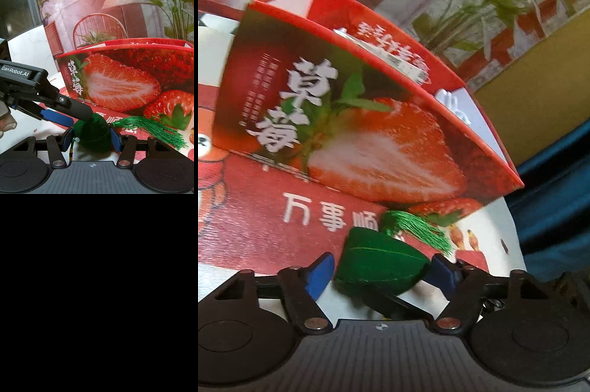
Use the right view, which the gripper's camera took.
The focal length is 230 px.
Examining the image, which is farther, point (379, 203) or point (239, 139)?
point (379, 203)

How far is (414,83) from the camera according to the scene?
13.3 cm

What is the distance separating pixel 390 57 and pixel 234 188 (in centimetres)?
29.1

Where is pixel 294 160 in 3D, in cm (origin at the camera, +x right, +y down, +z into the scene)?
(-8.2, -3.1, 17.5)

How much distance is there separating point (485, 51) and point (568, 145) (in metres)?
0.392

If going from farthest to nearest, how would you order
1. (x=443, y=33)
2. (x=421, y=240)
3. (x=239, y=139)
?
(x=443, y=33) > (x=421, y=240) > (x=239, y=139)

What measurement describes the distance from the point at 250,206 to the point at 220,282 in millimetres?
64

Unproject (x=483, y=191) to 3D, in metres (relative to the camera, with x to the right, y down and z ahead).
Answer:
(0.101, -0.005, 0.241)

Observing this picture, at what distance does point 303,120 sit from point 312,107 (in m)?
0.013

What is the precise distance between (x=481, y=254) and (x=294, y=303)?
13.70 inches

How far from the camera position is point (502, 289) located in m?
0.087

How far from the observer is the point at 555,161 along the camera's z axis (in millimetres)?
603

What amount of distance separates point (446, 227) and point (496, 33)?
21.74 inches

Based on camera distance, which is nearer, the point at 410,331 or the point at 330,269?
the point at 410,331

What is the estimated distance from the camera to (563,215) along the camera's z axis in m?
0.466

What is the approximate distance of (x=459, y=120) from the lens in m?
0.161

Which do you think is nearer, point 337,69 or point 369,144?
point 337,69

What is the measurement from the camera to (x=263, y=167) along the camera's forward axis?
0.565 ft

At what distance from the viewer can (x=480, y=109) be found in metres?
0.326

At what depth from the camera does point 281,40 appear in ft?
0.305

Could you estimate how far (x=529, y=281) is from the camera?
0.083 meters

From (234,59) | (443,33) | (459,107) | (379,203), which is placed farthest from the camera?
(443,33)

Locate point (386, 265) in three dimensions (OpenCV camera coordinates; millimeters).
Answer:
(-5, 52, 163)
